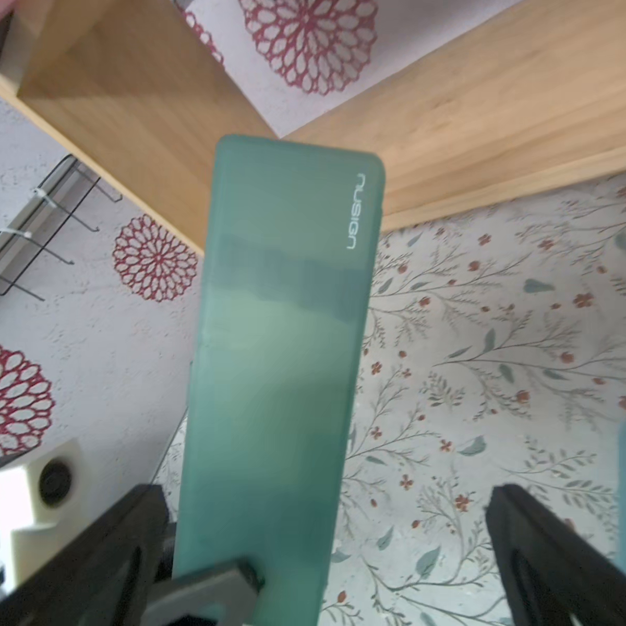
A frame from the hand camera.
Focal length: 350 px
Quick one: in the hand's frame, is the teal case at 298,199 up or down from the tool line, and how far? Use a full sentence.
For the arm to point straight at the teal case at 298,199, its up/down shift in the end effector's frame is 2.4 inches up.
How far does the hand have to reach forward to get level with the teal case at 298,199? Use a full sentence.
The approach depth from the fingertips to the teal case at 298,199 is about 3.3 inches.
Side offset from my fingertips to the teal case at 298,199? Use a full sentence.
The off-center distance of the teal case at 298,199 from the gripper centerline is 0.5 inches to the left.
